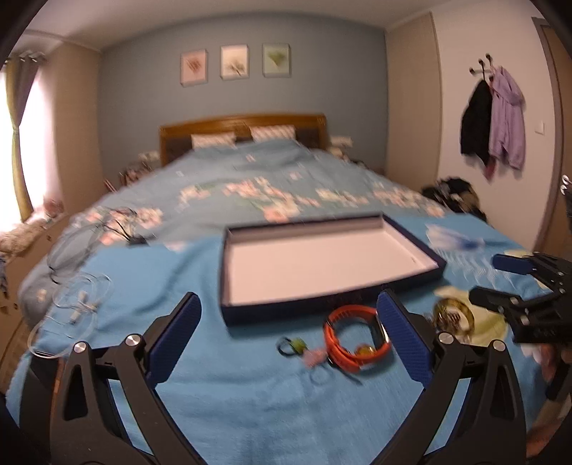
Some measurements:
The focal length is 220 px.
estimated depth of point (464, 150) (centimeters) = 123.3
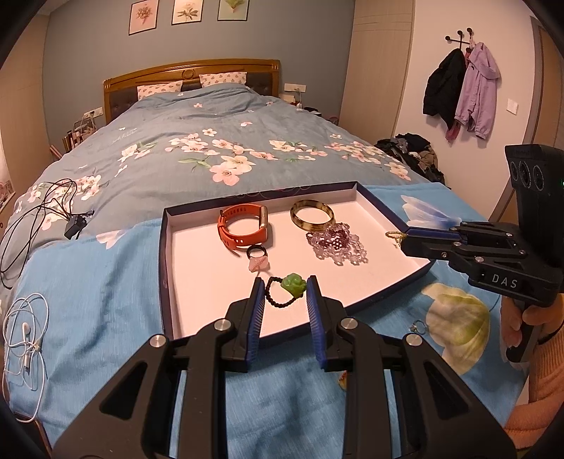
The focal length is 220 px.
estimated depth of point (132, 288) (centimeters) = 18.1
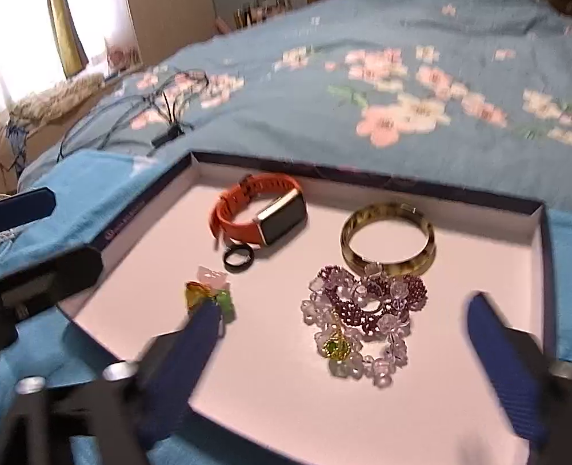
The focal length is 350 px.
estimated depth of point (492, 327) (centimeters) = 8.0
